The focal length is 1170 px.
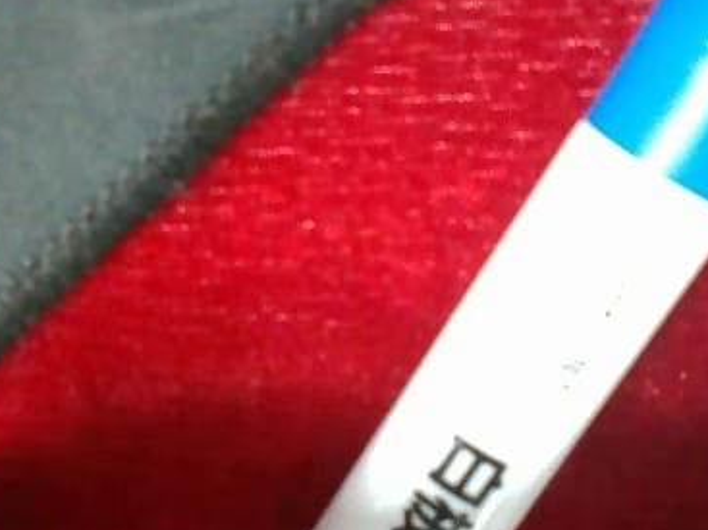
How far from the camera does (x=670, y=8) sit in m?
0.093

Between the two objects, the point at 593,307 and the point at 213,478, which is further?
the point at 213,478

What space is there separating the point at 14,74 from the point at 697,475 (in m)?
0.077

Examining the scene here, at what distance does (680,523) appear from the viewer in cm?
12.2

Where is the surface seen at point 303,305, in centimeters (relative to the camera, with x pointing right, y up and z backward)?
(-0.5, -0.4, -11.3)

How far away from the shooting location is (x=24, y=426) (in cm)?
11.9

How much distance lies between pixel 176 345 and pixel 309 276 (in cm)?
1.5

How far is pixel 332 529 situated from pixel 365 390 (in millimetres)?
15

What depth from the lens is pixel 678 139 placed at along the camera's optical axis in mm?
92

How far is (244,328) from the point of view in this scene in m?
0.114

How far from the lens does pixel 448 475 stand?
103mm

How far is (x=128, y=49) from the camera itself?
101 millimetres

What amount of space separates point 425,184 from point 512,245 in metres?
0.013

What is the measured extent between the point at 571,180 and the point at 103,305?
0.154ft

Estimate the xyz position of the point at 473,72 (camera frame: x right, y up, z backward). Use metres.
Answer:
(0.011, 0.017, -0.105)

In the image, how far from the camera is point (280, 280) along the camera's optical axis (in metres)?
0.113

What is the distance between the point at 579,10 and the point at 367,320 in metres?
0.035

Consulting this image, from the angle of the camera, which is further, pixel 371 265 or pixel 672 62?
pixel 371 265

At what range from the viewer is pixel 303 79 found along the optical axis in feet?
0.347

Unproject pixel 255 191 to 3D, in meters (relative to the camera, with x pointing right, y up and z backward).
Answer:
(-0.009, 0.007, -0.110)
